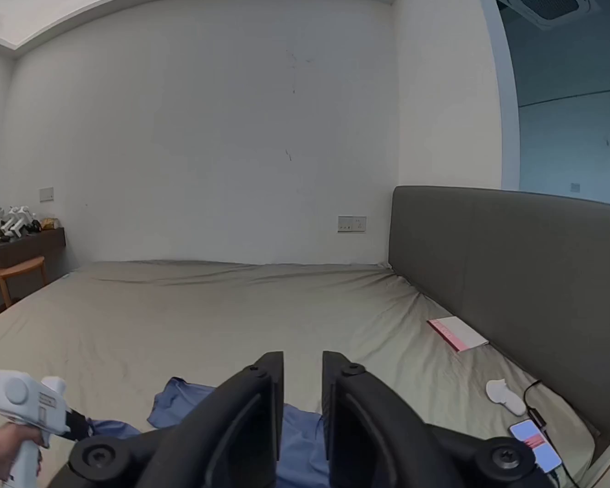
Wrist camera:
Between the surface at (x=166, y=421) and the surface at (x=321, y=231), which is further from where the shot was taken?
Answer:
the surface at (x=321, y=231)
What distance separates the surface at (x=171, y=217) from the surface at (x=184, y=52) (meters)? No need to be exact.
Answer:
1.0 m
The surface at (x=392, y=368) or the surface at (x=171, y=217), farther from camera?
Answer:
the surface at (x=171, y=217)
